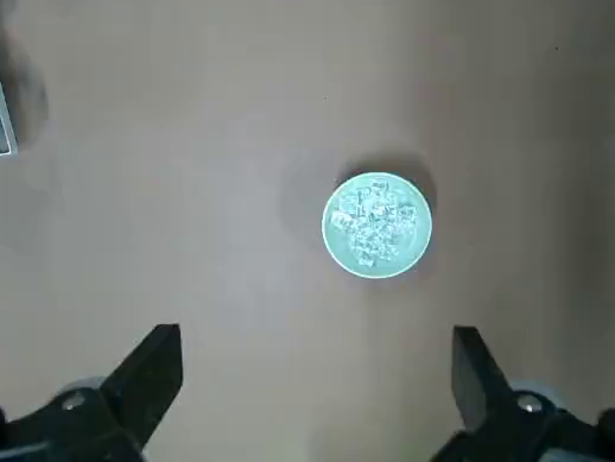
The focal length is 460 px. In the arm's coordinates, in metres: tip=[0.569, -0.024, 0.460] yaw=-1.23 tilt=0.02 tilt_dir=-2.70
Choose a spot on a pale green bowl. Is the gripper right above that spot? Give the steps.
Pale green bowl: pixel (335, 239)
Going straight down, the gripper lands at: (342, 171)
Error right in the picture ~ -0.010 m
Error up in the picture ~ -0.085 m
Picture right, in the arm's axes = (cos(yaw), sin(yaw)) = (cos(-1.23), sin(-1.23)) = (0.334, -0.942)
Picture up, in the arm's axes = (-sin(yaw), cos(yaw)) = (0.942, 0.334)
Move = error right * picture right + error up * picture up = -0.010 * (0.334, -0.942) + (-0.085) * (0.942, 0.334) = (-0.083, -0.019) m
Target = tip + move = (0.569, -0.024) + (-0.083, -0.019) = (0.486, -0.043) m
Length of the move = sqrt((-0.083)**2 + (-0.019)**2) = 0.085 m
Lined up (within 0.02 m)? 0.085 >= 0.02, so no
